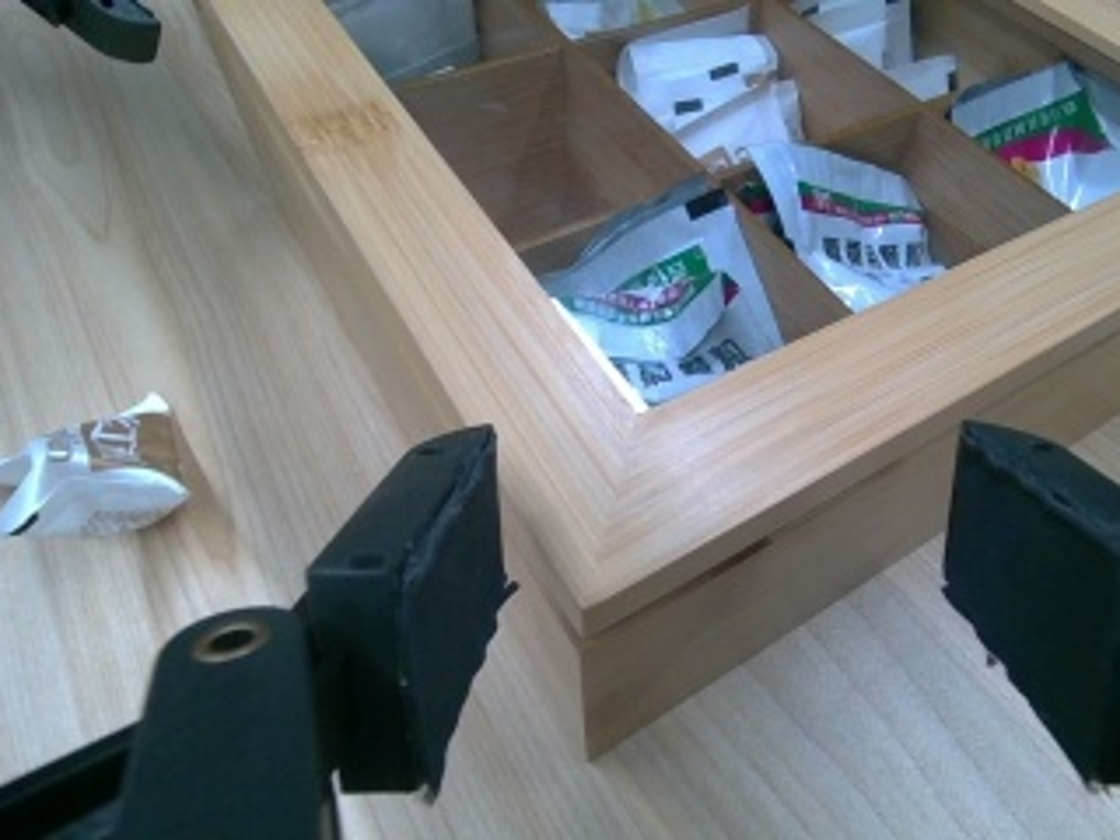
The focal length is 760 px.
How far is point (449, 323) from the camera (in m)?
0.133
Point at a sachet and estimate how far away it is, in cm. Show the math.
Pixel: (85, 474)
Edge pixels: (59, 432), (98, 534)
Apparent size = sqrt((98 - 59)**2 + (534 - 432)**2) = 109 px
Actual size ~ 2.5 cm
Distance = focal length * actual size / apparent size = 760 * 2.5 / 109 = 17.4 cm
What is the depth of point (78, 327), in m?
0.237
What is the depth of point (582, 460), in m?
0.118
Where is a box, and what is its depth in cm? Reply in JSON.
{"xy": [897, 264], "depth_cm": 20.0}
